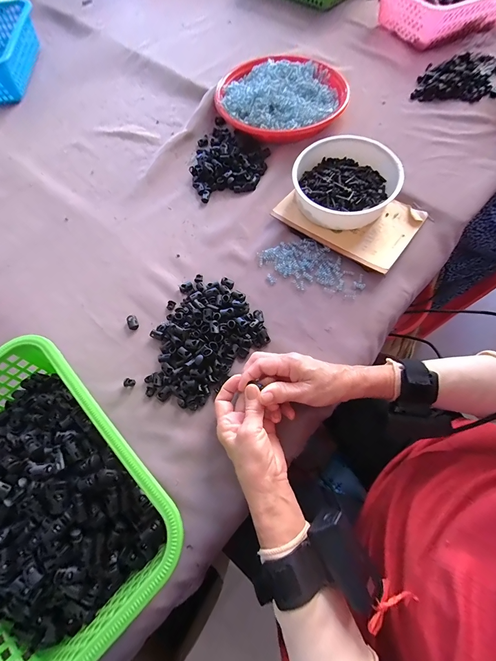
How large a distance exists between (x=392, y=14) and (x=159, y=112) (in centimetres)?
58.4

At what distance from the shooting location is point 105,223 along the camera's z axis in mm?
490

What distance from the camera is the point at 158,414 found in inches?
14.30

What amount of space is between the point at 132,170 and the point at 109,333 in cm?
34.0

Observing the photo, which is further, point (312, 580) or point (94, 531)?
point (94, 531)

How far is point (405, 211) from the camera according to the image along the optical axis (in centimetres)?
46.4

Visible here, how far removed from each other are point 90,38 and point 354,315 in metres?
0.991

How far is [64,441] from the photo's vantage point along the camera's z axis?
0.937 feet

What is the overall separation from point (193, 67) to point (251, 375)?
30.33 inches

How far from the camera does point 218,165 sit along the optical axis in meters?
0.506

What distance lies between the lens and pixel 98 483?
27.2cm

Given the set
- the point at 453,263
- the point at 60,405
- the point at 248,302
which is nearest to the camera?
the point at 60,405

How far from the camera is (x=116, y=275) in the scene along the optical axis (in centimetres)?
45.1

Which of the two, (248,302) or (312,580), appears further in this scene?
(248,302)

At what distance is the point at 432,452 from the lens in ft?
1.120

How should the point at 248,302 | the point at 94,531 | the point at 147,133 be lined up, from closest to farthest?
1. the point at 94,531
2. the point at 248,302
3. the point at 147,133

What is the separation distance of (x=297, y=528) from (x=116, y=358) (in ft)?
0.998

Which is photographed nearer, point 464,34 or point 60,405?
point 60,405

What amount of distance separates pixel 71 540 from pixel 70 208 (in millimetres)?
505

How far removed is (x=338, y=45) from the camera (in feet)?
2.133

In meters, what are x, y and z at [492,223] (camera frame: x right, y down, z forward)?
(0.529, -0.232, 0.612)

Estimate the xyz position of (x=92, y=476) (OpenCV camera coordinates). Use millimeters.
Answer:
(-151, 142, 275)

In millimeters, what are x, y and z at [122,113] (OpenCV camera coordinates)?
(-272, -473, 615)
